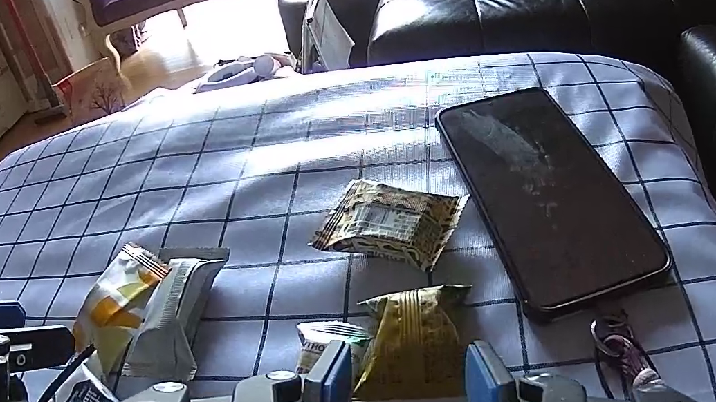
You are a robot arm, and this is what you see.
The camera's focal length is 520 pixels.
> To reach the black phone, which way would the yellow-green packet at pixel column 418, row 342 need to slide across the image, right or left?
right
> Is the yellow patterned packet at pixel column 390, row 225 positioned on the right or on the left of the black phone, as seen in the image?
left
> For reaching the yellow-green packet at pixel column 418, row 342, does the yellow patterned packet at pixel column 390, row 225 go up or down in the picture?
down
> Tell me if the yellow-green packet at pixel column 418, row 342 is up or down from the black phone in this photo.
down
> Is the yellow patterned packet at pixel column 390, row 225 narrow enough for the fingers, given they open to 2 inches? Reply YES or NO.
YES
